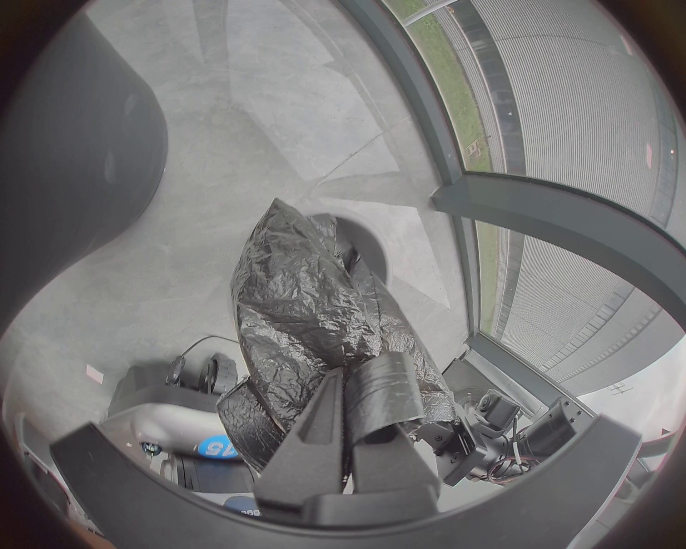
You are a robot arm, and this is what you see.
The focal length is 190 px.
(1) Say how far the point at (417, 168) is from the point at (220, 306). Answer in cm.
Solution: 68.4cm
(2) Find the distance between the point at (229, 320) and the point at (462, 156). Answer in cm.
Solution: 88.1cm
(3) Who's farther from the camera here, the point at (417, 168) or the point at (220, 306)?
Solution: the point at (417, 168)
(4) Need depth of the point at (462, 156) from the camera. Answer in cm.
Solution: 49.6cm
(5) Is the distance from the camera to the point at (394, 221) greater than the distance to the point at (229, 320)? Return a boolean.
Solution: true
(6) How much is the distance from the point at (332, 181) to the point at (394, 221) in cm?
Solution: 23.6cm
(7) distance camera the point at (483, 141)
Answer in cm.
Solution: 38.9cm
